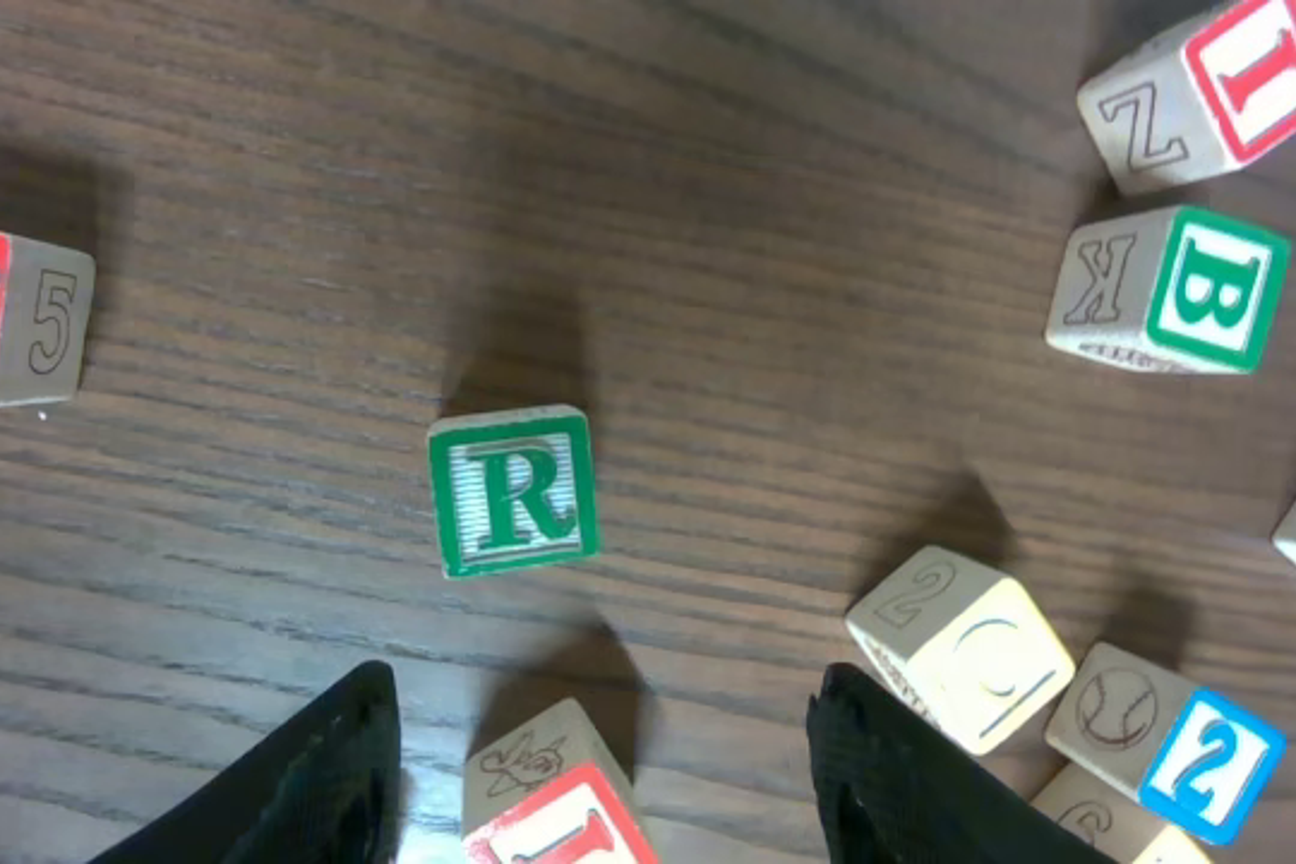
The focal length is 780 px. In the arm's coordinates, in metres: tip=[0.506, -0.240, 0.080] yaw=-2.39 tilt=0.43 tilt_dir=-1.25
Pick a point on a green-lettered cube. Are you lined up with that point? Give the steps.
Green-lettered cube: pixel (512, 464)
Where the gripper would land: (527, 557)
Error right in the image ≈ -0.006 m
Error up in the image ≈ 0.025 m
Image right, in the arm's axes = (cos(yaw), sin(yaw)) = (cos(-2.39), sin(-2.39)) = (-0.731, -0.683)
Image up, in the arm's axes = (-sin(yaw), cos(yaw)) = (0.683, -0.731)
Move = error right * image right + error up * image up = -0.006 * (-0.731, -0.683) + 0.025 * (0.683, -0.731) = (0.021, -0.014) m
New position = tip + move = (0.506, -0.240) + (0.021, -0.014) = (0.527, -0.254) m
Distance to move = sqrt(0.021^2 + (-0.014)^2) = 0.025 m
Lined up (within 0.02 m)? 0.025 >= 0.02, so no
